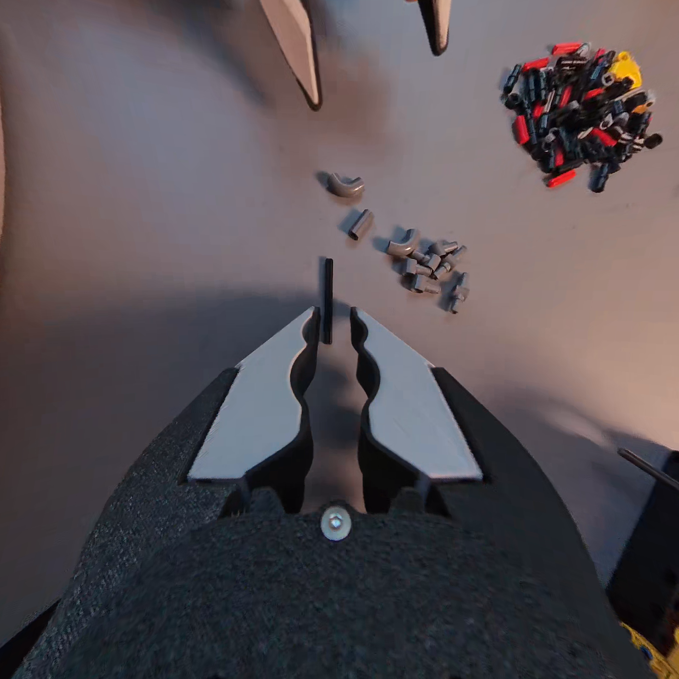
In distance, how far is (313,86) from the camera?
13.3 cm

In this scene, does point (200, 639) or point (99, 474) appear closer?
point (200, 639)

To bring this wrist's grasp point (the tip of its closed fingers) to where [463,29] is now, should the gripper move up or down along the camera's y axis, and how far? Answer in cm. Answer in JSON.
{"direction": "up", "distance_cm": 18.1}

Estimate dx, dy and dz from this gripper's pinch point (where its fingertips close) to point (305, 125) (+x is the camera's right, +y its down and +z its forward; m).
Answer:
(-0.020, -0.111, 0.014)

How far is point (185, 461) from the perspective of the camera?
6.6 centimetres

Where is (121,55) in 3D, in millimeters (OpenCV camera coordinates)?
(-127, -165, 165)

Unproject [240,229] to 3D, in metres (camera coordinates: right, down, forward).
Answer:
(-0.055, -0.061, 0.159)

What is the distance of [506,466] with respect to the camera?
66 millimetres

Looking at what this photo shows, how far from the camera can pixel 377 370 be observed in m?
0.094

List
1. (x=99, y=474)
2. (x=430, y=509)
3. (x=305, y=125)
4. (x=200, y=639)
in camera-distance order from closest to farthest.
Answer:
(x=200, y=639)
(x=430, y=509)
(x=99, y=474)
(x=305, y=125)

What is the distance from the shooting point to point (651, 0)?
18.8cm

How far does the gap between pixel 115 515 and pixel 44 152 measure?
8.20 inches

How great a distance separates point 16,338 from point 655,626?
1.080ft

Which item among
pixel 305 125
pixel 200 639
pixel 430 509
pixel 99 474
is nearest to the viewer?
pixel 200 639

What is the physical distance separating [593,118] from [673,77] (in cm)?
7.5

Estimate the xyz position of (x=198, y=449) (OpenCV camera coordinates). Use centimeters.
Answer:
(-3.4, 2.6, 6.9)

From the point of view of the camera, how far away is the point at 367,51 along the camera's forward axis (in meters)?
0.174

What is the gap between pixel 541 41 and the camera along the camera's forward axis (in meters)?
0.181

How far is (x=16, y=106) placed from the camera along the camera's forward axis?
15.9cm

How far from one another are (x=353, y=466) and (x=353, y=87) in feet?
0.716

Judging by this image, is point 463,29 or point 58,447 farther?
point 463,29

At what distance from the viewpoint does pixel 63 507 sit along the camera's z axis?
0.458 feet

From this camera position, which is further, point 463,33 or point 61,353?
point 463,33

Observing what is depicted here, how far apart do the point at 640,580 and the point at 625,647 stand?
15.6 cm

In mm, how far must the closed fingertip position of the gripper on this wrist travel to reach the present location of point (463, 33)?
196

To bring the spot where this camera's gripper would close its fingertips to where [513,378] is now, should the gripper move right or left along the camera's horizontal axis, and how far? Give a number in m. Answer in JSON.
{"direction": "right", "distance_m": 0.096}

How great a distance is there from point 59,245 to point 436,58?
0.244 m
